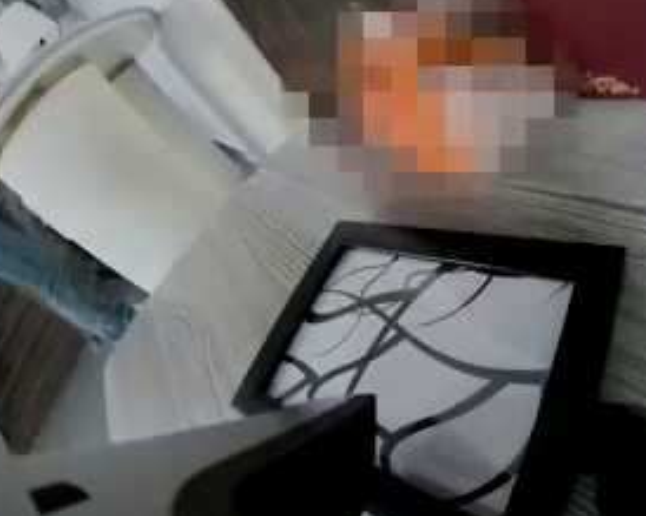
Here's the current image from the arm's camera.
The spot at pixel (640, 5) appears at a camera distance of 9.1 cm.
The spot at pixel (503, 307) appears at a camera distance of 12.0 cm.
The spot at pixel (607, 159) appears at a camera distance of 12.3 cm.
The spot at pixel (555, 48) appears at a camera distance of 14.6 cm.
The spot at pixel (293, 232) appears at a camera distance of 26.8 cm.
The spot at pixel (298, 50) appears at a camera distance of 30.7 cm.
